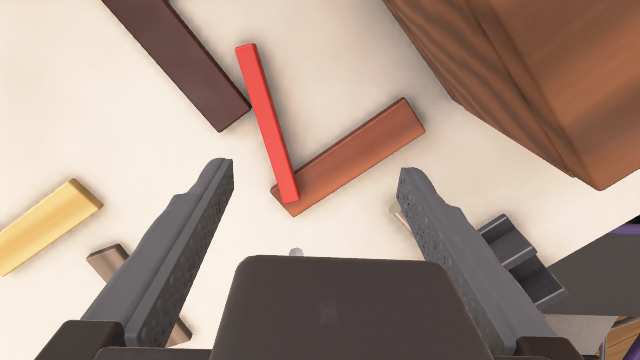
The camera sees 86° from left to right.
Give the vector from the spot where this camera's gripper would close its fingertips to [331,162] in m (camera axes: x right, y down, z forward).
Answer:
(0.011, -0.014, 0.123)

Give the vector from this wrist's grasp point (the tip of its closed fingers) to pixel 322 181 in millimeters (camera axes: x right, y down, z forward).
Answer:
(4, 2, 130)

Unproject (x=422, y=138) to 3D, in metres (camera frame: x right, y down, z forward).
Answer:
(0.088, -0.036, 0.294)

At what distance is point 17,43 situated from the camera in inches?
10.00

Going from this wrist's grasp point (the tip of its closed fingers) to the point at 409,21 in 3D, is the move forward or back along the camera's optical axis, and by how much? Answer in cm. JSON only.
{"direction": "forward", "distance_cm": 4.8}

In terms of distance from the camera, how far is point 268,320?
39 millimetres

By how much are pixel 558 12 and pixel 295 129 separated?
8.06 inches

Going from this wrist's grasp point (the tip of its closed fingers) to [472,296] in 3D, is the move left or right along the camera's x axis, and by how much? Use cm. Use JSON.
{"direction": "right", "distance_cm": 4.3}

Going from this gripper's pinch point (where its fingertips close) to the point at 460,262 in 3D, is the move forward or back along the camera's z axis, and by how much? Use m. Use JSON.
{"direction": "back", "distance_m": 0.066}

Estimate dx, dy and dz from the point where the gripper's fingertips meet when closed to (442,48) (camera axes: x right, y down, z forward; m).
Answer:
(0.071, -0.073, 0.023)

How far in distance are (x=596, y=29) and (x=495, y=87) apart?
0.050 metres

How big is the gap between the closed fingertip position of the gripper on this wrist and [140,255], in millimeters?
91

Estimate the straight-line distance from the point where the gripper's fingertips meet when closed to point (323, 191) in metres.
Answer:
0.135

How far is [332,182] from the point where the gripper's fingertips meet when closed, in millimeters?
132

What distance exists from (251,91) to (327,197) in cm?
11.8

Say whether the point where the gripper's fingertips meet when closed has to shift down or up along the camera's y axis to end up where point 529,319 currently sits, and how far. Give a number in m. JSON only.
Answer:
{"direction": "down", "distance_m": 0.035}

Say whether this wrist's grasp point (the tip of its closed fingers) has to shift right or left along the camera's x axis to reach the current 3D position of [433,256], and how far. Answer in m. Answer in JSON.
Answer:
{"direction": "right", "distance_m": 0.042}

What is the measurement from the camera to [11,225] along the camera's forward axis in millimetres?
312

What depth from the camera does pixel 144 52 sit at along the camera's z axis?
0.849ft

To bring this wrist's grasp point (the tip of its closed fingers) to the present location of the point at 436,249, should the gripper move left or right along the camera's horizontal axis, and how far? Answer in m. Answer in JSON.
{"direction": "right", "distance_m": 0.042}
